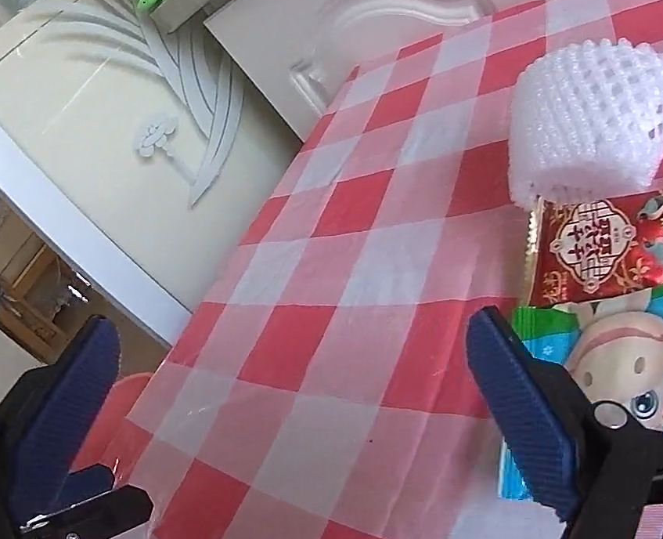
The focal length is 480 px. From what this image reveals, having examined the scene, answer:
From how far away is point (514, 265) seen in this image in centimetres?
21.5

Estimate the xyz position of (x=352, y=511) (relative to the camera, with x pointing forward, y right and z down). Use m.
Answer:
(0.185, 0.011, 0.104)

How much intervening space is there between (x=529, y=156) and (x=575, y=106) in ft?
0.100

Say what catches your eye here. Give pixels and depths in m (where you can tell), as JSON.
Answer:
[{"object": "red wrapper", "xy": [617, 251], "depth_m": 0.163}, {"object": "white foam fruit net", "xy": [593, 122]}]

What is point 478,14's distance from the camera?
39.5 centimetres

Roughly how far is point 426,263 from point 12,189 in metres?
0.440

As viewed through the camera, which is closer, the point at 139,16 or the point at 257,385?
the point at 257,385

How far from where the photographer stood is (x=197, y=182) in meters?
0.642

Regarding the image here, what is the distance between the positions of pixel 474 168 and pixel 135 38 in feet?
1.679

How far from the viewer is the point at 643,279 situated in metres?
0.154

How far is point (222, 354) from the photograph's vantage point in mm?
316

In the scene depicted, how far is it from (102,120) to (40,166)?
10.7cm

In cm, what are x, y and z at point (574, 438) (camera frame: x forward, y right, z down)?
(7.4, 4.3, 3.1)

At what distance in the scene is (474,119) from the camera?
305 millimetres

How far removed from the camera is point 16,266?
2006 millimetres

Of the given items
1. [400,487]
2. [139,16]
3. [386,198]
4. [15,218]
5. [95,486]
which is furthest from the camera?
[15,218]

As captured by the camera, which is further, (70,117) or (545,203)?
(70,117)

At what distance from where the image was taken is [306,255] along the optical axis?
1.092 feet
